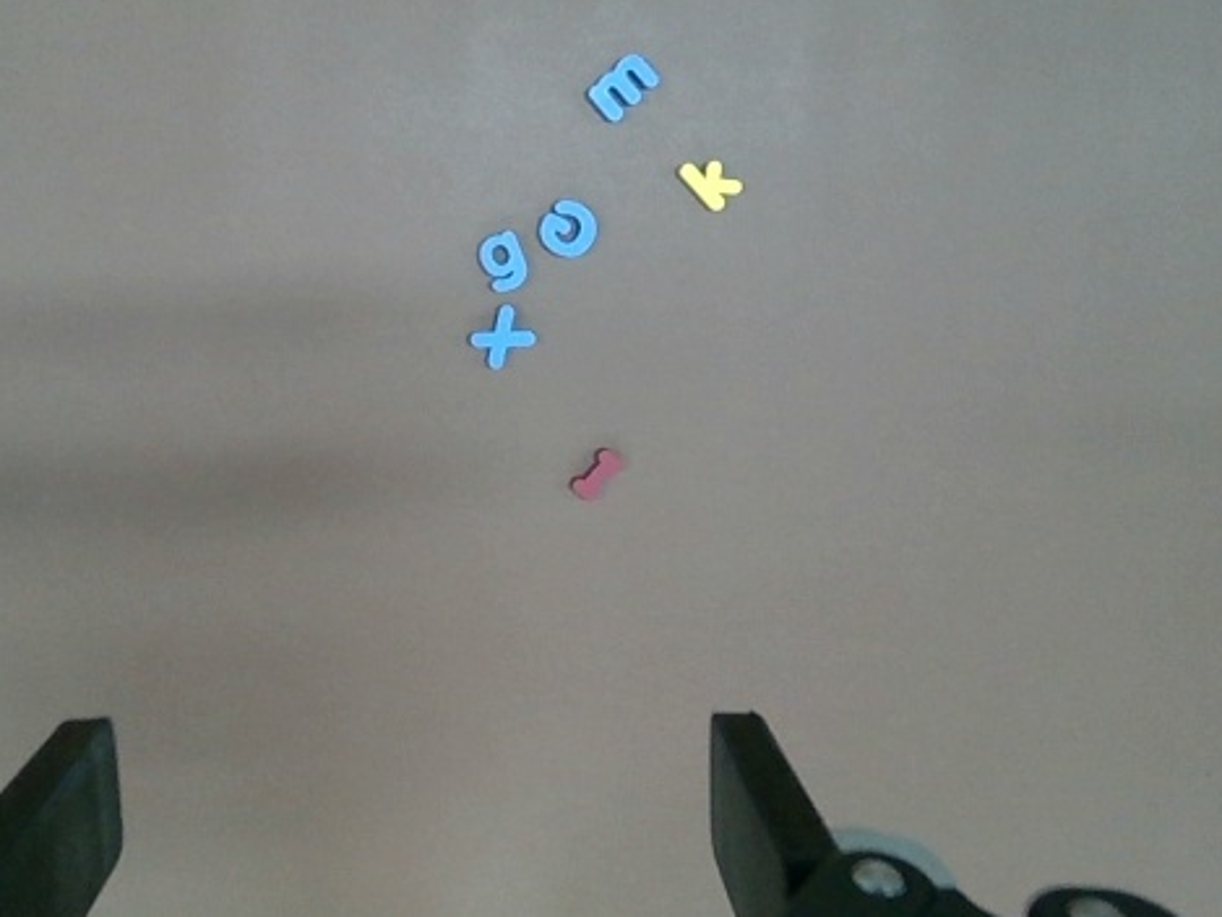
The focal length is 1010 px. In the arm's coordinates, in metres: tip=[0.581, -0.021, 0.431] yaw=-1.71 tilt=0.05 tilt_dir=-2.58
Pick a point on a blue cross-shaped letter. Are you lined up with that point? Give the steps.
Blue cross-shaped letter: pixel (496, 339)
Where the gripper would land: (432, 351)
Offset right in the image ≈ 0.037 m
Offset up in the image ≈ 0.007 m
Image right, in the arm's axes = (cos(yaw), sin(yaw)) = (cos(-1.71), sin(-1.71)) = (-0.139, -0.990)
Image up, in the arm's axes = (-sin(yaw), cos(yaw)) = (0.990, -0.139)
Move = offset right * image right + offset up * image up = 0.037 * (-0.139, -0.990) + 0.007 * (0.990, -0.139) = (0.002, -0.038) m
New position = tip + move = (0.581, -0.021) + (0.002, -0.038) = (0.583, -0.059) m
Length of the move = sqrt(0.002^2 + (-0.038)^2) = 0.038 m
Lined up (within 0.02 m)? 0.038 >= 0.02, so no
